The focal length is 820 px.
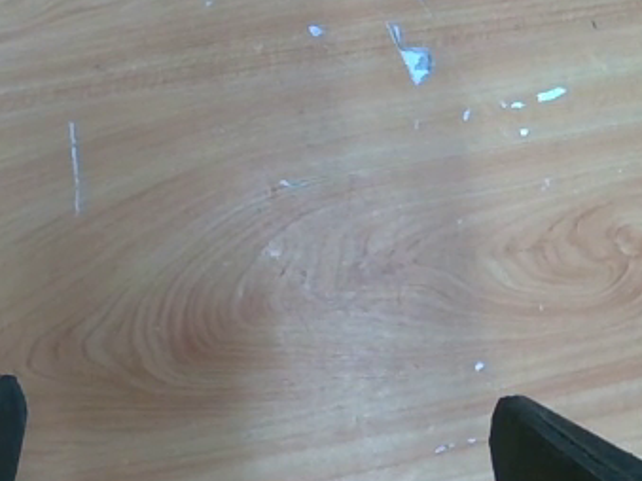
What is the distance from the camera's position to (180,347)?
21.1 cm

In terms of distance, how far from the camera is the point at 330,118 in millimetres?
220

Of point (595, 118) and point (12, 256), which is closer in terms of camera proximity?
point (12, 256)

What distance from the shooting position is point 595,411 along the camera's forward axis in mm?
248

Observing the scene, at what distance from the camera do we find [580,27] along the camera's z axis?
0.791 ft

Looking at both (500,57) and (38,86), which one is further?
(500,57)

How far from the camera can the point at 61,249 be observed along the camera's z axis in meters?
0.201

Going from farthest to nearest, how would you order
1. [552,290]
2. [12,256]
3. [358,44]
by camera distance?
[552,290]
[358,44]
[12,256]

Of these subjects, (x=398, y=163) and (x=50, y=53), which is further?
(x=398, y=163)

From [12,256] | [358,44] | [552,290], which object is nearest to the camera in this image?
[12,256]

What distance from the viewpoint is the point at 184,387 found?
0.211m

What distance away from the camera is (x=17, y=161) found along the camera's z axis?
0.646 ft

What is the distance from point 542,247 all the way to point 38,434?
14.9 cm

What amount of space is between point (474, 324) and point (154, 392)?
0.092 meters

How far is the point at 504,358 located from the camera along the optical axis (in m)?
0.239

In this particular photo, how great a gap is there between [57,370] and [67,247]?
0.031 metres

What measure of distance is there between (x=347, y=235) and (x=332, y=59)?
0.152 ft

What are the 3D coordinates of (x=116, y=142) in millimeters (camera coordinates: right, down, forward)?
(-52, -24, 204)

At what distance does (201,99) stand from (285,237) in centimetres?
4.2

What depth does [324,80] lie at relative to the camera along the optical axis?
21.9 centimetres

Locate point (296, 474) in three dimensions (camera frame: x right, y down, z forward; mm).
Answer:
(-7, 64, 221)

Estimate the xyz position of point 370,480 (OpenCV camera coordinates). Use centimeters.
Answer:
(1.3, 6.8, 22.8)

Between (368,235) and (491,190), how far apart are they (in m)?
0.038
